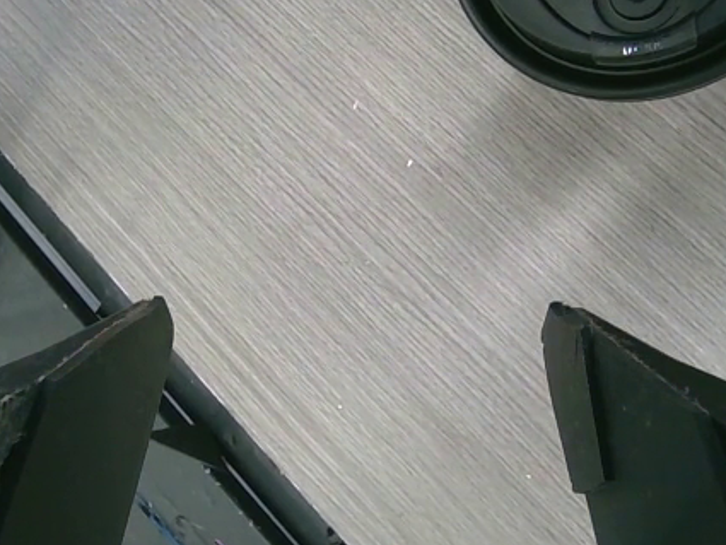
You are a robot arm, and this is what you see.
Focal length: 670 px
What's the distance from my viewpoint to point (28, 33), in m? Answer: Approximately 0.361m
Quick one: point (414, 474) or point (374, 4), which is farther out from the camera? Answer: Point (414, 474)
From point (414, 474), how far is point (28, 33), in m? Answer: Approximately 0.310m
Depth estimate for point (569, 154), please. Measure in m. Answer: Approximately 0.251m
